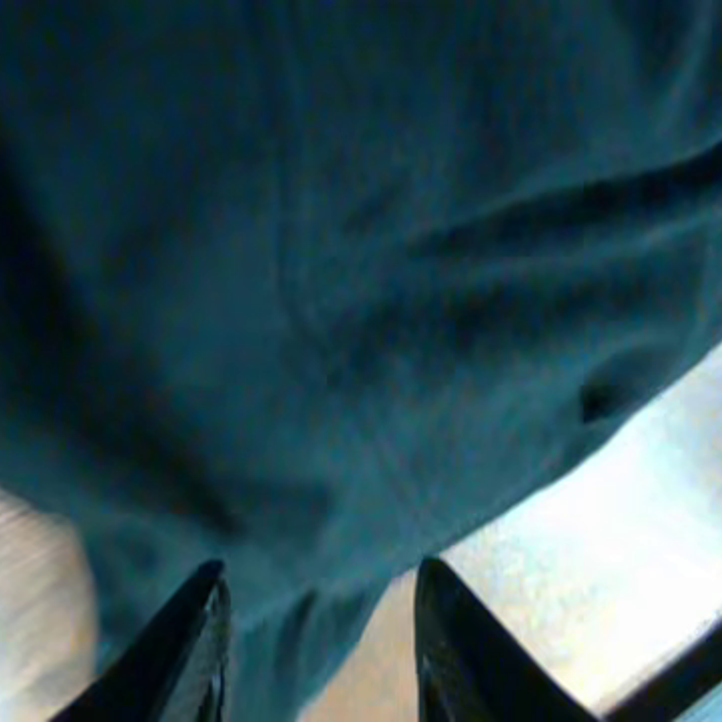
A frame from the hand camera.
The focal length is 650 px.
The gripper-frame move from the fingertips to the dark fabric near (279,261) is 0.8 centimetres to the left, 3.7 centimetres up and 4.1 centimetres forward.
